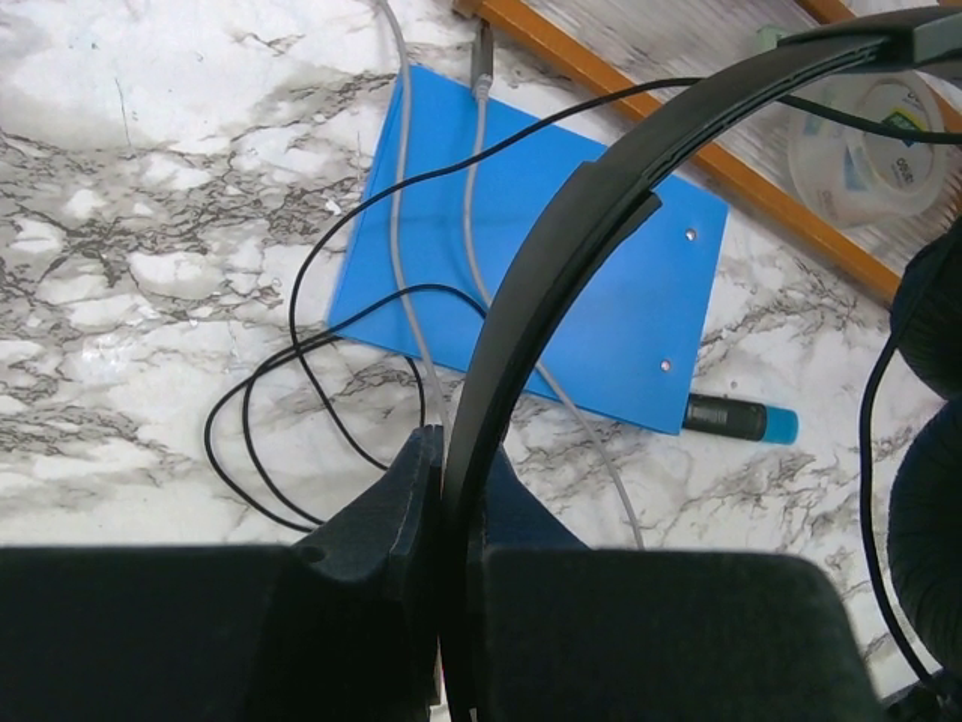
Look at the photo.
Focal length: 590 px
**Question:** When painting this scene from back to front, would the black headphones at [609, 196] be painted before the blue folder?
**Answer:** no

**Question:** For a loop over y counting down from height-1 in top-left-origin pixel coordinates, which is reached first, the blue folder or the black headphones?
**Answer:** the blue folder

